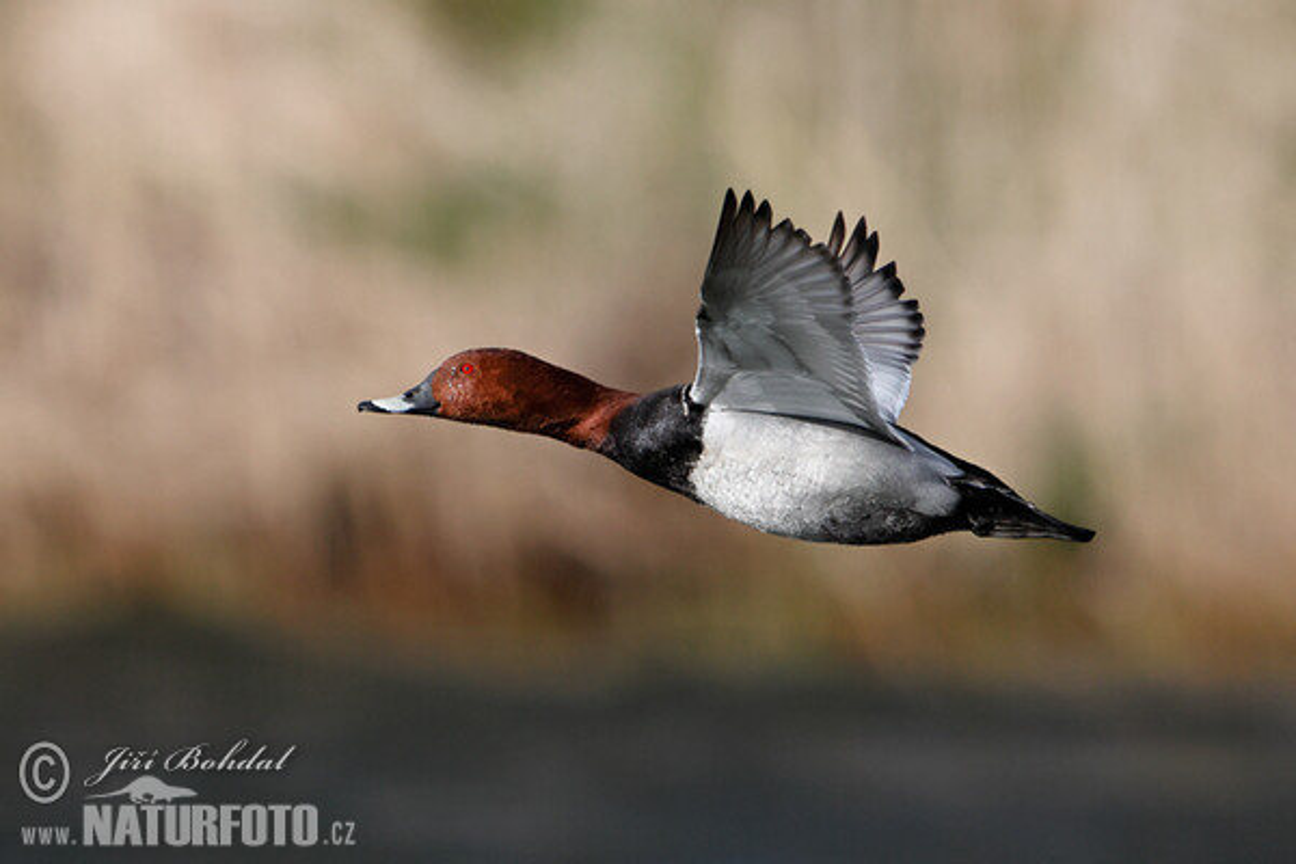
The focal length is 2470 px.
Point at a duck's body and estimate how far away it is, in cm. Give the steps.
Pixel: (767, 400)
Edges: (359, 407), (1091, 536)
Size in the image = sqrt((1091 - 359)**2 + (536 - 407)**2) = 743 px
Actual size ~ 45.5 cm
Distance = focal length * actual size / size in the image = 2470 * 45.5 / 743 = 151.3 cm
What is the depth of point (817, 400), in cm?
150.6
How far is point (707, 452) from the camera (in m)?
1.506
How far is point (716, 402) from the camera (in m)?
1.510
